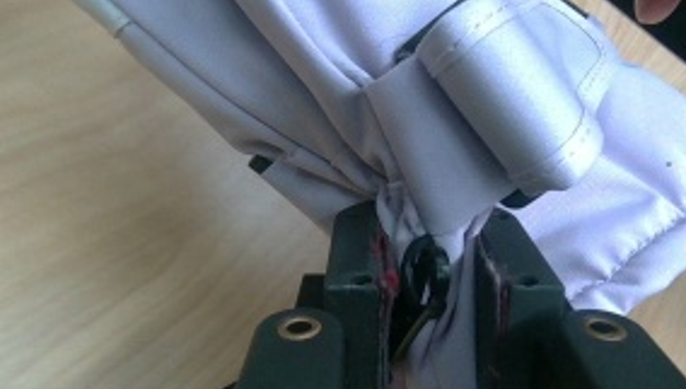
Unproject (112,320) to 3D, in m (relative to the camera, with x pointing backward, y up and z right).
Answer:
(-0.185, -0.044, -0.080)

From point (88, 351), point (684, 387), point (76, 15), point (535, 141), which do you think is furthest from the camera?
point (76, 15)

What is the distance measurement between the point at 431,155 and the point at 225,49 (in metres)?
0.041

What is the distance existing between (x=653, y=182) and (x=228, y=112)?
10.7cm

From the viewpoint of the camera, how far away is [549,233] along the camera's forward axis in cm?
11.1

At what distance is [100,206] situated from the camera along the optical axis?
0.207 metres

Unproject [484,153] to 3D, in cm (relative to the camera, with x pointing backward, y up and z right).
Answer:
(-8.7, 0.7, 2.4)

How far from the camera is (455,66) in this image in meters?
0.079

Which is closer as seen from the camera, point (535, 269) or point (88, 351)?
point (535, 269)

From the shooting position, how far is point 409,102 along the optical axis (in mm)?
85

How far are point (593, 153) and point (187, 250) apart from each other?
16.3 centimetres

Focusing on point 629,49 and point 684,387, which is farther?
point 629,49

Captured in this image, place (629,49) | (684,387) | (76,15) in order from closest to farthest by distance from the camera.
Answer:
1. (684,387)
2. (76,15)
3. (629,49)

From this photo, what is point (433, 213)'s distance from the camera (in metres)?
0.089

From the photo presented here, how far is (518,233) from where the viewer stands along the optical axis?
0.092 metres

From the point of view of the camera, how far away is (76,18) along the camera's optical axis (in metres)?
0.256

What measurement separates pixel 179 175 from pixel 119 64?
2.58 inches

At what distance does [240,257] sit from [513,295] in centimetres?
15.0

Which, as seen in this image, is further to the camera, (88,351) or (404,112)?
(88,351)

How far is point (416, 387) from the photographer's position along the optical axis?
0.091 metres

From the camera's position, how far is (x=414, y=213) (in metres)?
0.092

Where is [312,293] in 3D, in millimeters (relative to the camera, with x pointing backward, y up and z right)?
(-88, -17, -5)
